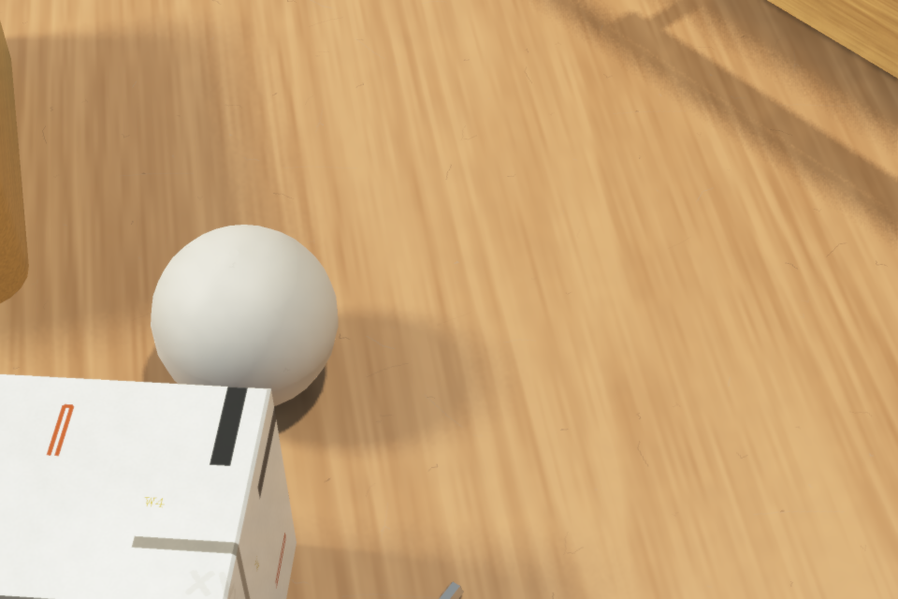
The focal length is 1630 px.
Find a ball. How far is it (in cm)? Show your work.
Location: (245, 313)
Endpoints: (155, 290), (336, 332)
Size in the image = sqrt((336 - 155)^2 + (332 - 290)^2) = 186 px
True size ≈ 5.1 cm
Distance from the camera = focal length * true size / size in the image = 1630 * 5.1 / 186 = 44.7 cm
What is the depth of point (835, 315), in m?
0.497
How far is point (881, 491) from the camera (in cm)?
45.2
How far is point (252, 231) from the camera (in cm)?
45.6
